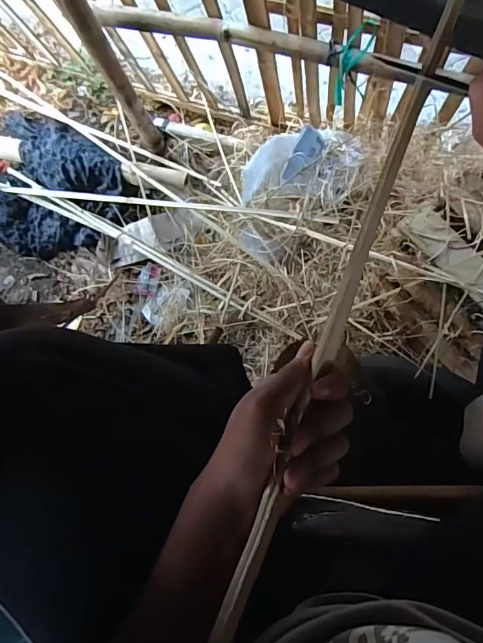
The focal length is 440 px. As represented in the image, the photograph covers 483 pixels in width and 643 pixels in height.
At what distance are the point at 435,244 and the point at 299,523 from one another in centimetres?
58.4

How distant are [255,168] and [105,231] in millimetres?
499

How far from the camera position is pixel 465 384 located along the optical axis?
75.1cm

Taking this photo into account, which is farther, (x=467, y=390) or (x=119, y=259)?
(x=119, y=259)

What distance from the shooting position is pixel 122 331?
1.362 m

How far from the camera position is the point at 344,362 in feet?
2.447

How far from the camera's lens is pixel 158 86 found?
56.53 inches

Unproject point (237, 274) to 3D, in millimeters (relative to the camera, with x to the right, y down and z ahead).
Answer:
(-7, -132, 1230)

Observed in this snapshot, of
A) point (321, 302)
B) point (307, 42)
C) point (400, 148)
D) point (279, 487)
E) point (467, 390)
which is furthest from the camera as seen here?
point (321, 302)

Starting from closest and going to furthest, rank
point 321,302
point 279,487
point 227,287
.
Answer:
point 279,487
point 321,302
point 227,287

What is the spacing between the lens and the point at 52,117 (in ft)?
4.653

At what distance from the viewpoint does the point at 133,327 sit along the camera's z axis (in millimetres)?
1352

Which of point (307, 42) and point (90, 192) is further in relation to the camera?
point (90, 192)

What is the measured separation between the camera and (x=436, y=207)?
894 mm

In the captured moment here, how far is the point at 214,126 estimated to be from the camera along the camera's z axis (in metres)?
1.390

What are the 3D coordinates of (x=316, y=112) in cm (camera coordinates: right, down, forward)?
(20.6, -56.8, 117.9)

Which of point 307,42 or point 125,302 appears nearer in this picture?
point 307,42

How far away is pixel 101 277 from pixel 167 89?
2.136 ft

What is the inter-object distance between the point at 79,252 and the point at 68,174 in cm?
22.8

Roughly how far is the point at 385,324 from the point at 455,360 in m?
0.201

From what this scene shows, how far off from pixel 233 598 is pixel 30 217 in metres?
1.362

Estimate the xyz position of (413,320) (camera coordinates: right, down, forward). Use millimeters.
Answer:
(392, -4, 979)

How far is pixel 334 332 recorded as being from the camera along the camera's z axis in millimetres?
324
